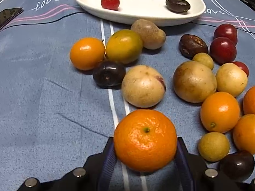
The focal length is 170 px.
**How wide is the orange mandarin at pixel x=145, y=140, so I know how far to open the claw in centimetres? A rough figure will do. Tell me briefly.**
Best guess: 4 centimeters.

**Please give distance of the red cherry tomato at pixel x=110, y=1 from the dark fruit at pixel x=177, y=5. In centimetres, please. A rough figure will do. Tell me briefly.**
About 12 centimeters.

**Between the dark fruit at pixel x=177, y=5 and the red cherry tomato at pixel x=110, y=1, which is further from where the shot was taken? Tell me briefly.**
the dark fruit

